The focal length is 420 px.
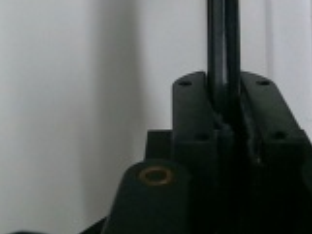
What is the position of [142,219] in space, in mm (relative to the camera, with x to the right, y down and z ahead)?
(-2, 14, 62)

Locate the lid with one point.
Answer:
(47, 39)

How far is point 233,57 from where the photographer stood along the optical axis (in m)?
0.094

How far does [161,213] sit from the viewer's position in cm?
6.2

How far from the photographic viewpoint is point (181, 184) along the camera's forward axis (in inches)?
2.69

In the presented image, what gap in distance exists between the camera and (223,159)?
3.35 inches

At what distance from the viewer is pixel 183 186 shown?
0.223ft

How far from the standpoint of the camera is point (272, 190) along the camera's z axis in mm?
77

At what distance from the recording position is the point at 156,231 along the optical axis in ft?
0.196

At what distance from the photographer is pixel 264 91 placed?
0.306 feet
